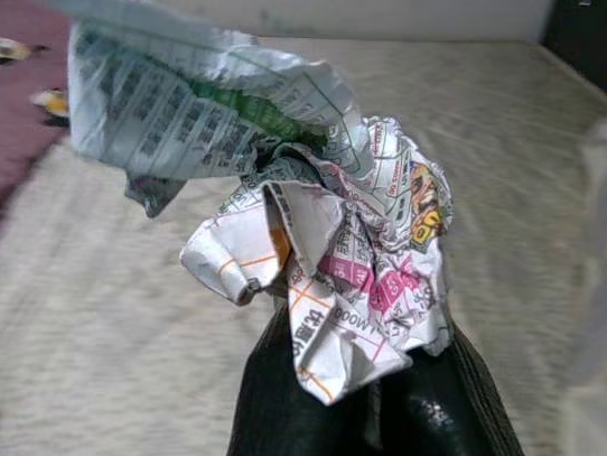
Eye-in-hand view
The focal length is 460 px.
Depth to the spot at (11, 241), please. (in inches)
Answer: 26.2 inches
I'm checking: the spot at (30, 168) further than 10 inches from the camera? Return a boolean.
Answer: True
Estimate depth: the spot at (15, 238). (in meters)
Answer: 0.673 meters
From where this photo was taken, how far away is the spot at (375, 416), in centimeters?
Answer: 6.8 centimeters
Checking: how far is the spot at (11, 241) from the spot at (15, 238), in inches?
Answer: 0.3 inches
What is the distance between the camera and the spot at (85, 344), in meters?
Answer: 0.535 meters
